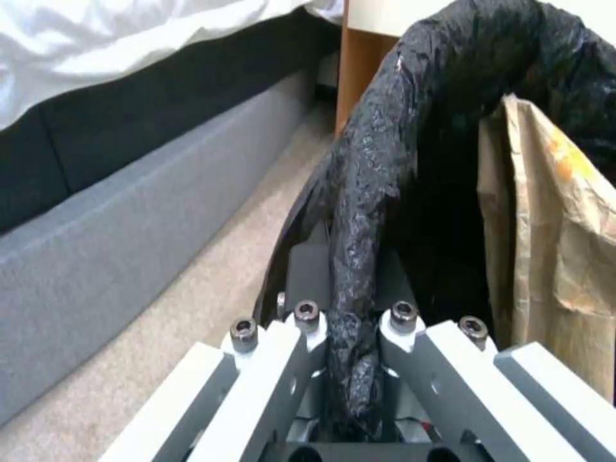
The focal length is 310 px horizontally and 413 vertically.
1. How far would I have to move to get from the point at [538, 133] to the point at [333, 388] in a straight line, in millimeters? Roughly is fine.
about 137 mm
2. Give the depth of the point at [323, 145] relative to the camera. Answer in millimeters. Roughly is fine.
about 1006 mm
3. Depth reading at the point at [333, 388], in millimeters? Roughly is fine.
about 89 mm
